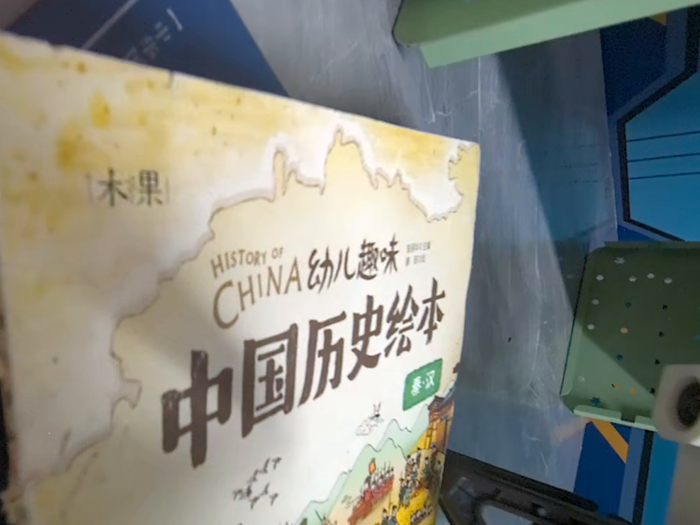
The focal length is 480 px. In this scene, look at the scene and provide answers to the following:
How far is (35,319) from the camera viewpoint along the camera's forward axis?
0.059m

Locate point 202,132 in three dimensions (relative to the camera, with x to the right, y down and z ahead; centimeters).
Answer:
(-2.7, -2.2, 8.4)

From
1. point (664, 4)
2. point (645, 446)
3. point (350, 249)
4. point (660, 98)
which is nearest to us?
point (350, 249)

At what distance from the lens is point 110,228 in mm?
69

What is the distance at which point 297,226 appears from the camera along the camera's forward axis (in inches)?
4.43

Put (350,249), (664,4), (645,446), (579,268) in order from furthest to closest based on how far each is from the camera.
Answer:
(645,446) → (579,268) → (664,4) → (350,249)

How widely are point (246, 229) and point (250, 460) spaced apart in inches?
1.98

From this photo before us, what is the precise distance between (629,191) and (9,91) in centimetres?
89.1

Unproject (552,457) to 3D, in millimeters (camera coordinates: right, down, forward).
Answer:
(217, 207, 585)

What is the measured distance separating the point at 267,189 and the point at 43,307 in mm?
53

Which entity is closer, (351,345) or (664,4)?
(351,345)

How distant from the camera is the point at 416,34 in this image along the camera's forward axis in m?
0.210

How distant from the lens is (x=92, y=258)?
2.61 inches

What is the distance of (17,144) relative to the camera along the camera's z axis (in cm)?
5.6

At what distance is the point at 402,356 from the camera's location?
174 mm

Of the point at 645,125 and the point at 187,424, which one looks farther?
the point at 645,125

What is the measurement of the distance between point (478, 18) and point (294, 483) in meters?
0.164

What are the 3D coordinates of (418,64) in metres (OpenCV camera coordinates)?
(0.026, -0.082, 0.239)

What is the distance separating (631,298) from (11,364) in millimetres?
667

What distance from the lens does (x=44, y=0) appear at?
0.274 feet

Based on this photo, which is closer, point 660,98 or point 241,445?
point 241,445

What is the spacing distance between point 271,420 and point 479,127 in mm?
246

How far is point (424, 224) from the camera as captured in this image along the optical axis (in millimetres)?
174
